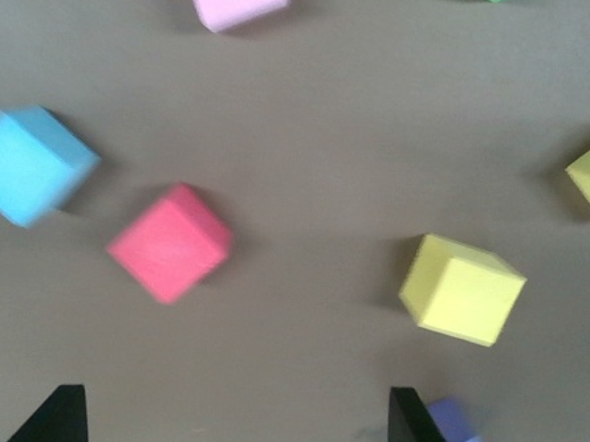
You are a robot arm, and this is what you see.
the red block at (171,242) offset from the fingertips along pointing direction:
0.219 meters.
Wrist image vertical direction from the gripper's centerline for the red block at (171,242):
Up.
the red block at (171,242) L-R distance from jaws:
0.062 meters to the left.
